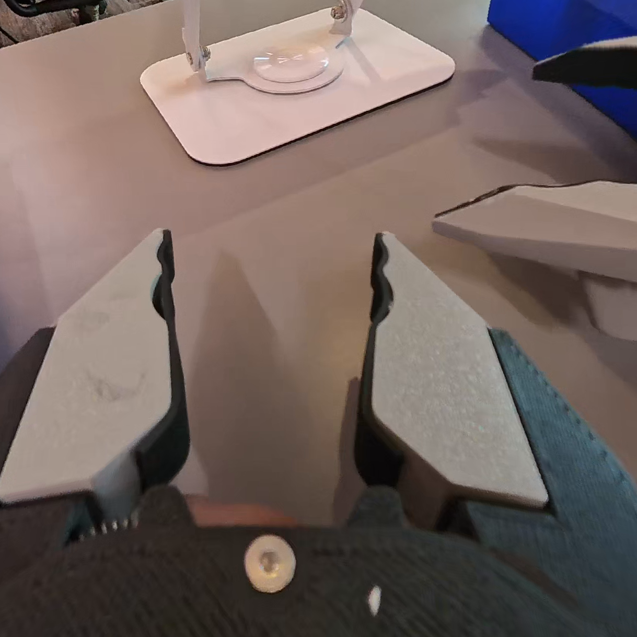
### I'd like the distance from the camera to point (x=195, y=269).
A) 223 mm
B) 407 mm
A

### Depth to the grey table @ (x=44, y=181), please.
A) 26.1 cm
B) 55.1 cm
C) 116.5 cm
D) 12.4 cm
A

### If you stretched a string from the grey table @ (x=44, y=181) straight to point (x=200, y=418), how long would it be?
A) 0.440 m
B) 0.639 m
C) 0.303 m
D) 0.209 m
D

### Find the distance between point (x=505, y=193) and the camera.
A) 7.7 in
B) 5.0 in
B

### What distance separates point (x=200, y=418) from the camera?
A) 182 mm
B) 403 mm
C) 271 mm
A

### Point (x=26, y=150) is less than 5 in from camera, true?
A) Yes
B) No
B

